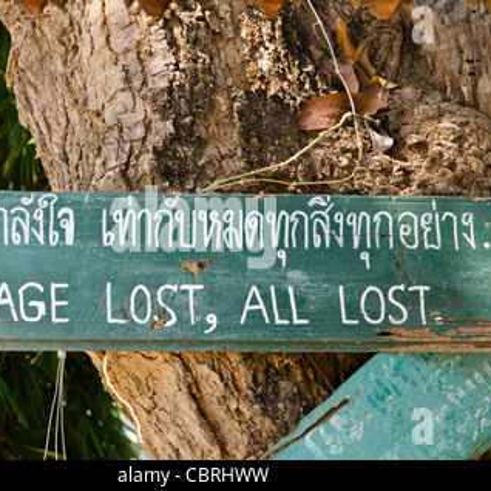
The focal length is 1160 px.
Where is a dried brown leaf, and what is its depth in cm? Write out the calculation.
Position in the image: (351, 48)
Edges: (335, 19), (372, 76)
Apparent span = √((372 − 335)² + (76 − 19)²) = 68 px
Real span ≈ 7.6 cm
Distance from the camera = focal length × real span / apparent span = 1160 × 7.6 / 68 = 129.6 cm
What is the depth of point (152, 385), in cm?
125.8
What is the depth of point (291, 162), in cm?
125.0
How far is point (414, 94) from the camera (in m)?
1.303
